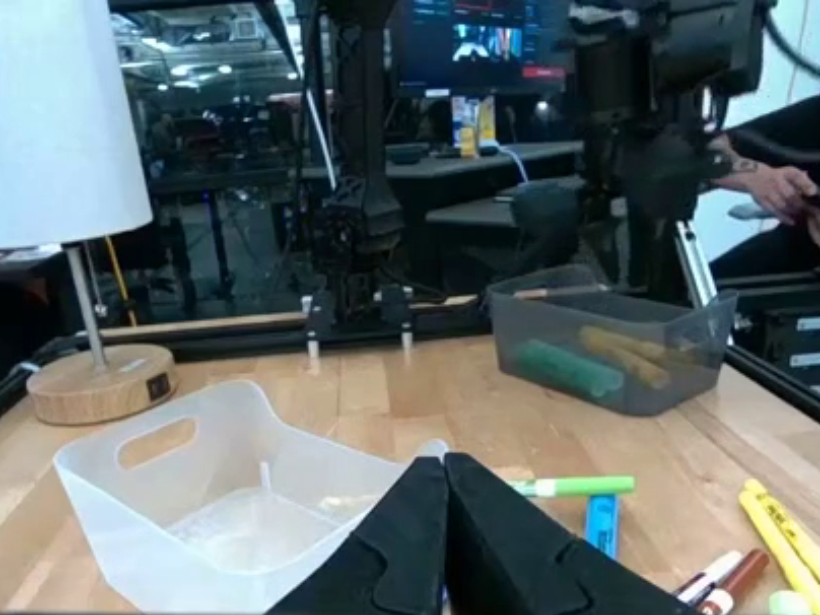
the yellow marker @ x=796, y=571 observed depth: 340 millimetres
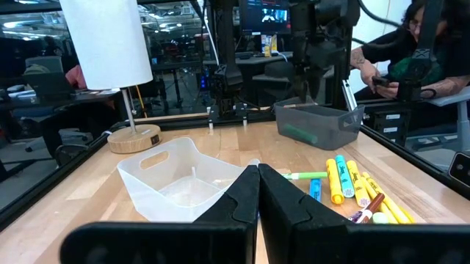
the green marker @ x=304, y=175 observed depth: 414 millimetres
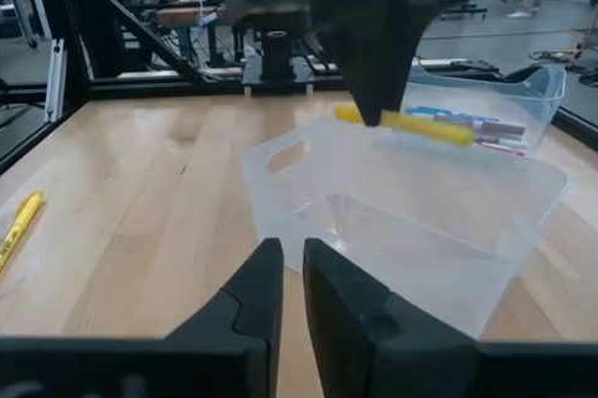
the yellow marker @ x=27, y=207 observed depth: 403 millimetres
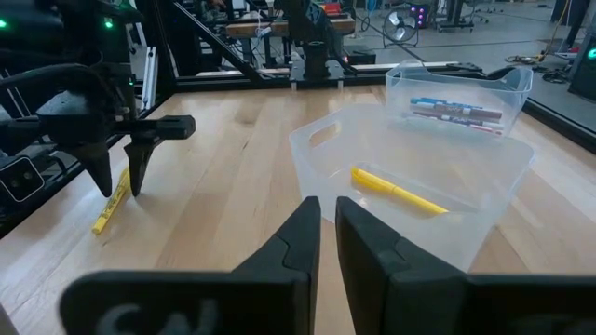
the yellow marker @ x=365, y=178 observed depth: 372 millimetres
